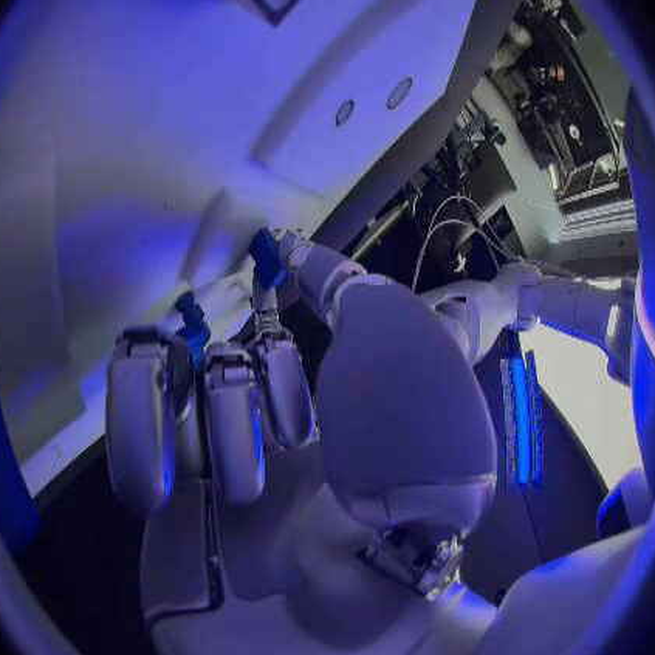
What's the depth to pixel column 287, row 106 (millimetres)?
62mm

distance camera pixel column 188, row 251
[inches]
3.3in

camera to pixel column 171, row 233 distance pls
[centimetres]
6.6cm

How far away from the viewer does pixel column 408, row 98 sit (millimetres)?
101mm

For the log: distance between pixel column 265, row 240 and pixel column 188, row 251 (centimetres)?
4.4cm

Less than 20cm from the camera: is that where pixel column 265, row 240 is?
yes

